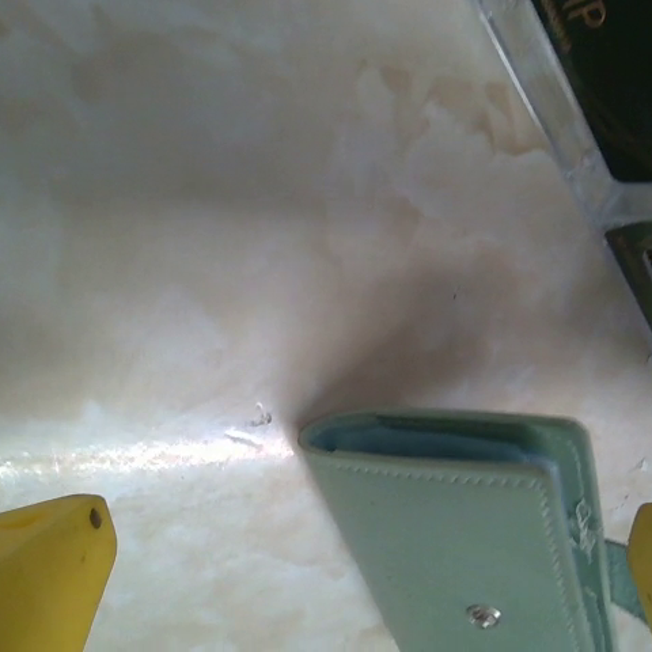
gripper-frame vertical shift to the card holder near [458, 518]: 34 mm down
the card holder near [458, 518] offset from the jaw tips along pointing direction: 36 mm
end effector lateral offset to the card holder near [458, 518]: 23 mm right
